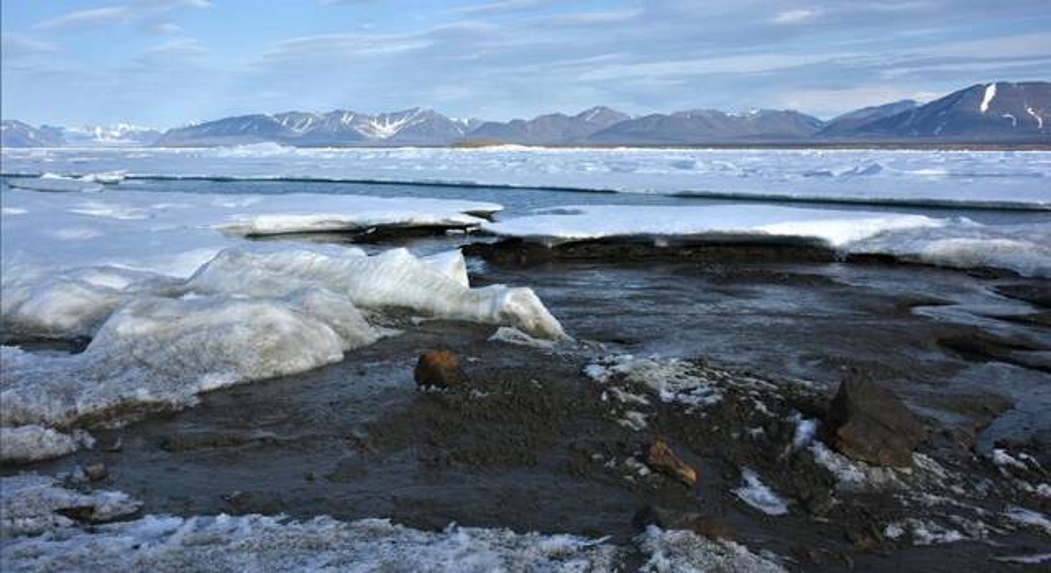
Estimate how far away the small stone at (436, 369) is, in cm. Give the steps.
Opposite edges: (413, 370), (464, 370)
Actual span ≈ 34.0 cm
Span in the image = 464 − 413 = 51 px
Focal length ≈ 870 px
Depth = focal length × actual span / span in the image = 870 × 34.0 / 51 = 580.0 cm
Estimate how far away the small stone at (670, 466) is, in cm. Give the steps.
Opposite edges: (647, 444), (693, 485)
Actual span ≈ 32.7 cm
Span in the image = √((693 − 647)² + (485 − 444)²) = 62 px
Depth = focal length × actual span / span in the image = 870 × 32.7 / 62 = 458.9 cm
